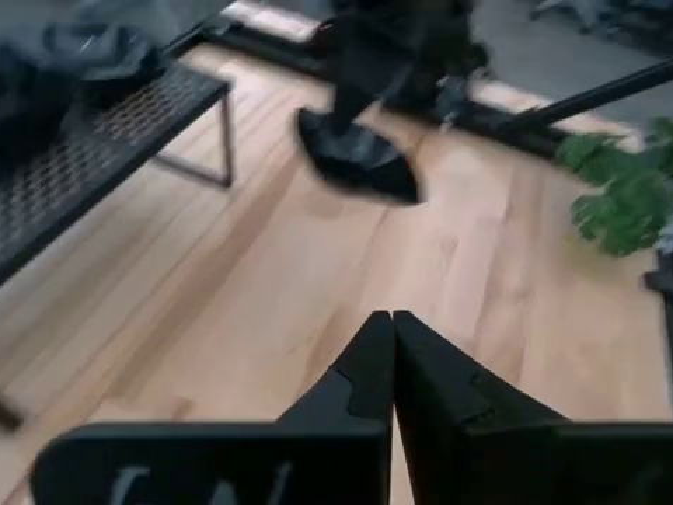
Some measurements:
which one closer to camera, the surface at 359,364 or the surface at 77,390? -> The surface at 359,364
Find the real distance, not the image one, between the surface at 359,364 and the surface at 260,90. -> Around 66.0 cm
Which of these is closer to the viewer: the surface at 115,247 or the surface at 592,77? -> The surface at 115,247
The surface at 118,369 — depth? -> Around 37.5 cm
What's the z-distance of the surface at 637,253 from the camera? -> Around 55.9 cm
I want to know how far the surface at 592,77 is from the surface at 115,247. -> Around 321.4 cm
